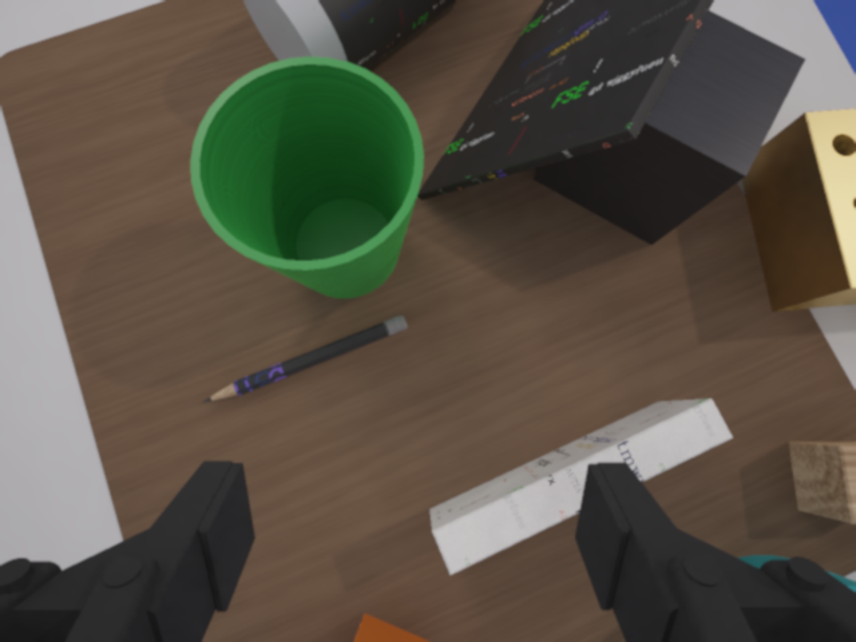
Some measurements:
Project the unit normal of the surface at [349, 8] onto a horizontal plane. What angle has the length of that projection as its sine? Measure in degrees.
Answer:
50°
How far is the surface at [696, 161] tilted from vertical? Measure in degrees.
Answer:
0°
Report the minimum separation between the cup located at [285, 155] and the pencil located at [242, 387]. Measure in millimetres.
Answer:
17 mm
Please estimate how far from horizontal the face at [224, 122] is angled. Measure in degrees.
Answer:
82°
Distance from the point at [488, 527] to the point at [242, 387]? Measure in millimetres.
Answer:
128 mm
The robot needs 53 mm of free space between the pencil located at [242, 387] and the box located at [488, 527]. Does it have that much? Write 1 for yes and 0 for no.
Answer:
1
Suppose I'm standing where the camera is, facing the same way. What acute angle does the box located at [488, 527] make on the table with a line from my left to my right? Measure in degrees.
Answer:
24°
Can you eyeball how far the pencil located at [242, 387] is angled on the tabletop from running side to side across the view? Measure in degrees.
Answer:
22°
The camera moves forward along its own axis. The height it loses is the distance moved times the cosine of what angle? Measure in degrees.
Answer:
11°
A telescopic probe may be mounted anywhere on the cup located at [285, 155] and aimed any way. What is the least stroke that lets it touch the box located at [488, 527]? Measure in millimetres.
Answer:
100 mm
